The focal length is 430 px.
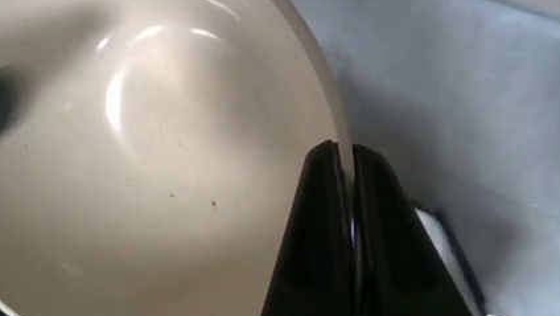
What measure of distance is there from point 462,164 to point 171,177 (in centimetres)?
57.4

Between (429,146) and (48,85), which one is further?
(429,146)

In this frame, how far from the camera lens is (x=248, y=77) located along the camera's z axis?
182 mm

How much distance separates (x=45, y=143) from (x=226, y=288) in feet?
0.328

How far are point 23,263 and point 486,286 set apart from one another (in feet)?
2.208

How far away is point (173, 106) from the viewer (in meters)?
0.199

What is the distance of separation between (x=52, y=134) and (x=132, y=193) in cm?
4.2

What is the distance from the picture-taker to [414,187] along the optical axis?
27.28 inches

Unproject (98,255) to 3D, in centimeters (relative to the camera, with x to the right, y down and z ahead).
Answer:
(-8.1, 4.4, 19.8)

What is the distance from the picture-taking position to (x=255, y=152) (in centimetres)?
19.2

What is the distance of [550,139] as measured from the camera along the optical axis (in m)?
0.626

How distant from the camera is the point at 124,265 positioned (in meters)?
0.198

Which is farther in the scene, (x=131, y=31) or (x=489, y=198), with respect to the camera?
(x=489, y=198)

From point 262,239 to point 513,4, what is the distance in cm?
58.0

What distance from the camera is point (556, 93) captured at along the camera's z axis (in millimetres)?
620

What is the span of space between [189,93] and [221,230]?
6.3 cm

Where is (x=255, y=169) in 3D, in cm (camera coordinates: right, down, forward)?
(-1.0, 0.5, 19.4)

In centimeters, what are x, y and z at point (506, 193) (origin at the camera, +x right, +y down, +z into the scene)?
(35.5, 5.6, 64.8)

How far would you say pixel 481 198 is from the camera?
2.165 feet

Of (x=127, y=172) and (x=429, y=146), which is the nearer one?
(x=127, y=172)

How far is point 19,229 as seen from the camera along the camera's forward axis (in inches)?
7.36
